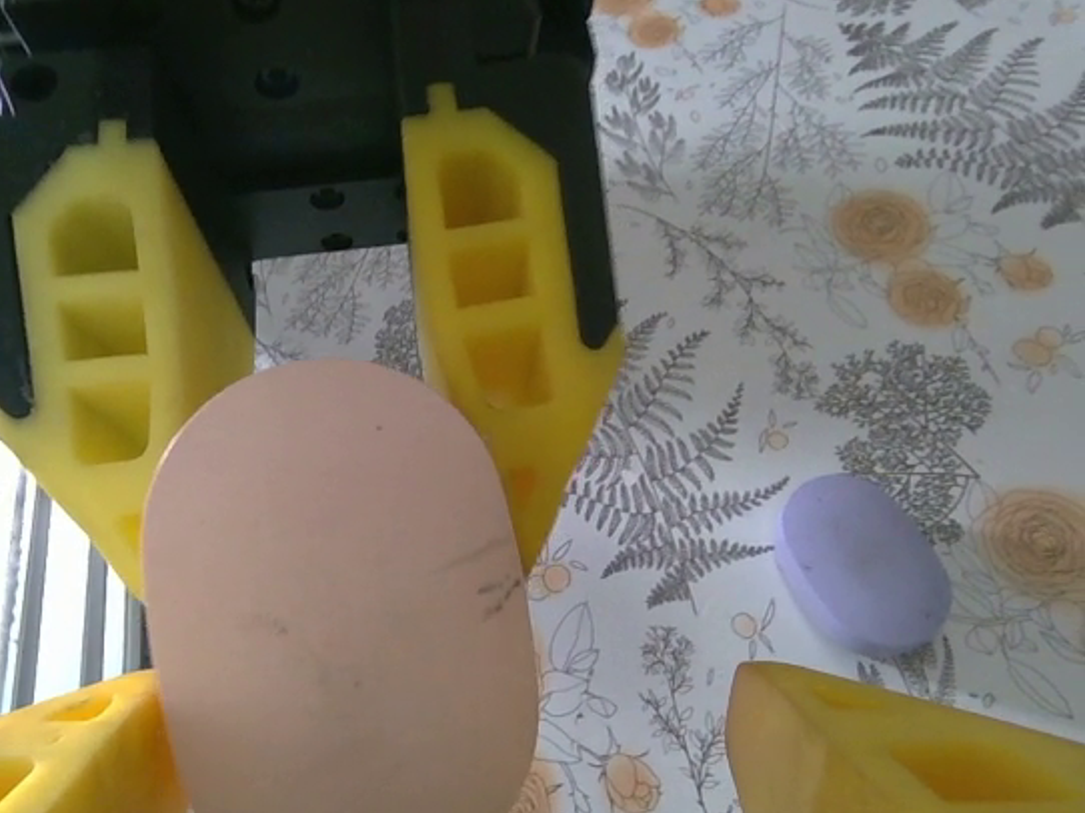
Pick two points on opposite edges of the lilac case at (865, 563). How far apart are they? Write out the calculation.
Actual size ~ 4.7 cm
Edge pixels: (808, 622), (911, 518)
Apparent size = sqrt((911 - 808)**2 + (622 - 518)**2) = 146 px
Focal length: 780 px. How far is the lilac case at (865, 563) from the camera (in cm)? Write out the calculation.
Distance from the camera = focal length * actual size / apparent size = 780 * 4.7 / 146 = 25.1 cm
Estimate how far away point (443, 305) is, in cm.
10.1
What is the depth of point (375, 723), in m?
0.081
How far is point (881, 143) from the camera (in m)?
0.360
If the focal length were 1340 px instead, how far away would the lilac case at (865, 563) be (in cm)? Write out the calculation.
Distance from the camera = focal length * actual size / apparent size = 1340 * 4.7 / 146 = 43.1 cm
